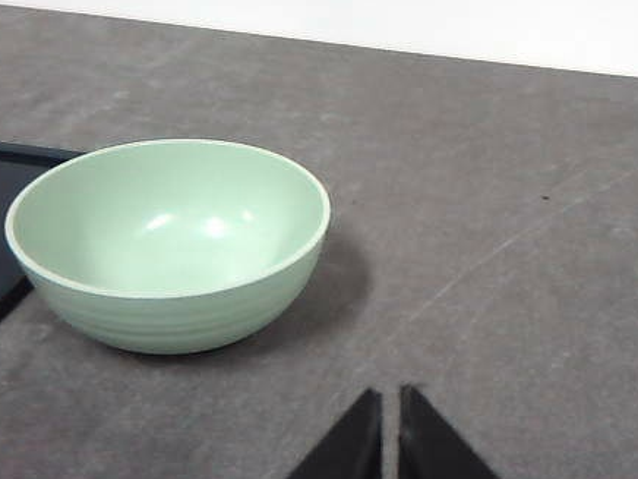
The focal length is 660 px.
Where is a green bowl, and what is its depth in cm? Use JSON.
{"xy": [169, 242], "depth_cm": 35.8}
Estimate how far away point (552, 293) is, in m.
0.359
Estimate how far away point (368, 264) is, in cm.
36.9
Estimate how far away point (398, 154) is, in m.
0.491
